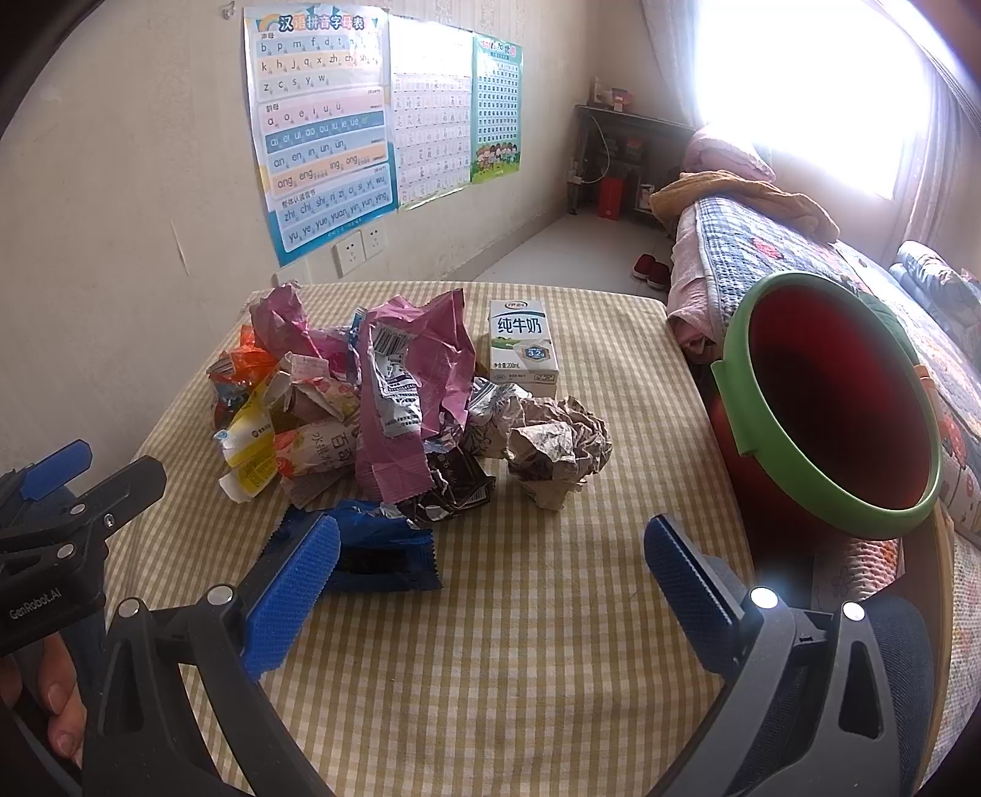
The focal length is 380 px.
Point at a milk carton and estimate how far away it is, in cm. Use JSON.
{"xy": [523, 346], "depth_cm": 29.6}
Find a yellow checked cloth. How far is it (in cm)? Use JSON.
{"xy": [521, 644], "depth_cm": 18.1}
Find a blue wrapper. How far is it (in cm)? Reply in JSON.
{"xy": [384, 555], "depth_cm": 17.2}
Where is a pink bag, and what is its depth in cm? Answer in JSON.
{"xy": [416, 392], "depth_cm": 22.1}
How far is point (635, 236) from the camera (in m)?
1.843
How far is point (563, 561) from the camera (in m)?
0.215
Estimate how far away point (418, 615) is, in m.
0.190
